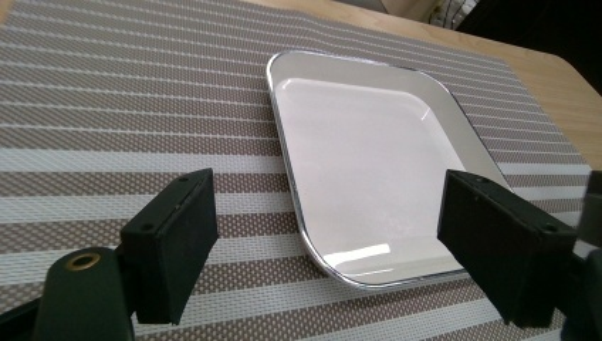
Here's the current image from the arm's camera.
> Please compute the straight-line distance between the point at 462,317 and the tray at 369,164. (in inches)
About 3.8 in
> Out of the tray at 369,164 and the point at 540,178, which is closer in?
The tray at 369,164
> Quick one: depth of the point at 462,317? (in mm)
About 159 mm
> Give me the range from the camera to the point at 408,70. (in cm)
About 23.7 cm
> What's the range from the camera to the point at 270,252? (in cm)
About 14.3 cm
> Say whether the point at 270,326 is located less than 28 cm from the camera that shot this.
Yes
